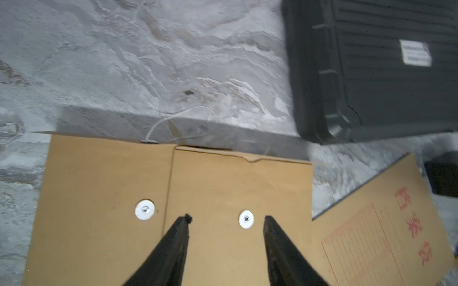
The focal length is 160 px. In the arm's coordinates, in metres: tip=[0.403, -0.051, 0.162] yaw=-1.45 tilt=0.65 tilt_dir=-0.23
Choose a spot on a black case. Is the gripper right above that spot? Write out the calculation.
Black case: pixel (363, 96)
Going straight down, the gripper lands at: (200, 186)
Gap right in the picture ≈ 0.227 m
Gap up in the picture ≈ 0.120 m
Picture right, in the arm's axes = (cos(yaw), sin(yaw)) = (cos(-1.45), sin(-1.45)) = (0.121, -0.993)
Picture up, in the arm's axes = (-sin(yaw), cos(yaw)) = (0.993, 0.121)
Move = gap right · picture right + gap up · picture up = 0.227 · (0.121, -0.993) + 0.120 · (0.993, 0.121) = (0.147, -0.211) m
New position = tip + move = (0.403, -0.051) + (0.147, -0.211) = (0.550, -0.262) m
Distance to move = √(0.147² + (-0.211)²) = 0.257 m
Lined up (within 0.02 m)? 0.257 ≥ 0.02, so no
